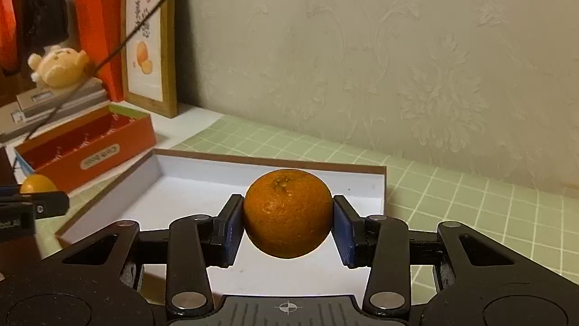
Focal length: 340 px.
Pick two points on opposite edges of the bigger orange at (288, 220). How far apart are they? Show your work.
Actual size ≈ 3.5 cm
Edge pixels: (288, 169), (288, 258)
Size in the image = 258 − 169 = 89 px
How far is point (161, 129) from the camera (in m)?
0.640
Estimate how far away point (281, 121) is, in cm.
62.2
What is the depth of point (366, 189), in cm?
38.7
